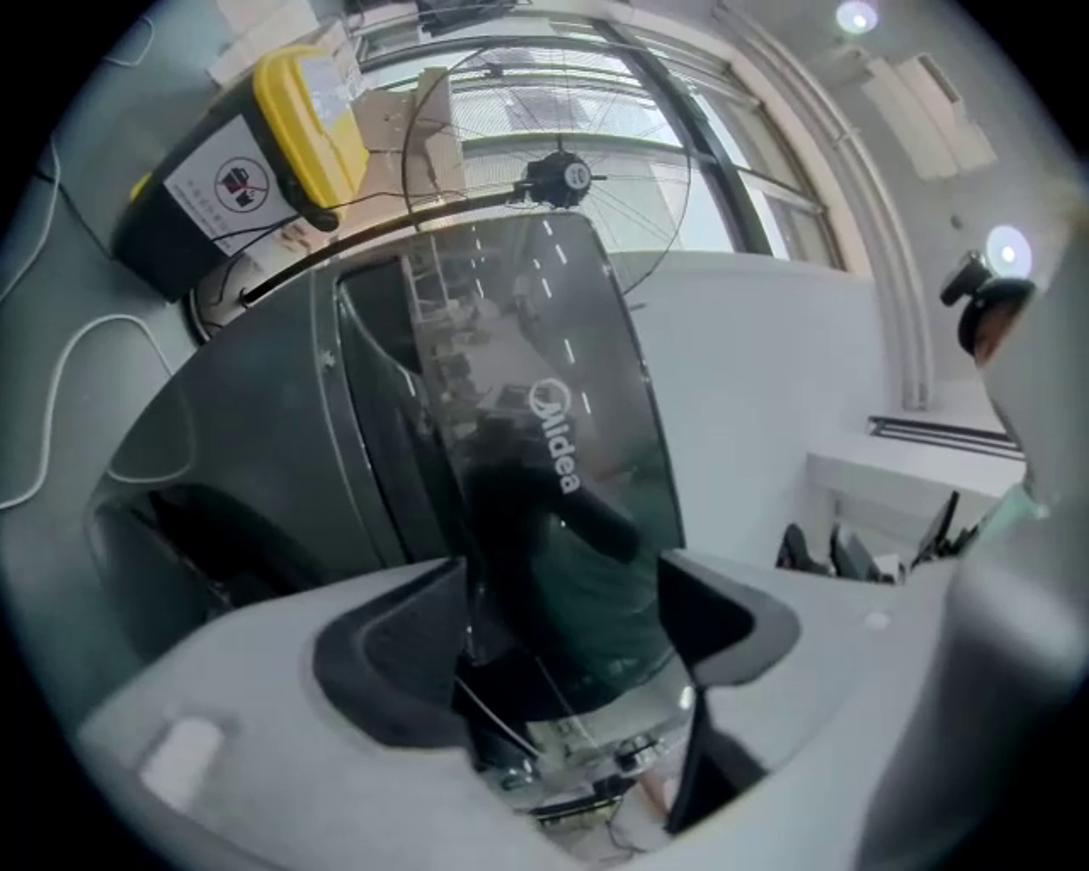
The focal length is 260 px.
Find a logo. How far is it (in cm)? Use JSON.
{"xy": [550, 397], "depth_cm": 10.1}
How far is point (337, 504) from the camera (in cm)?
7.4
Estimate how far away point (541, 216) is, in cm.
10.0
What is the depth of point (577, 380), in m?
0.10
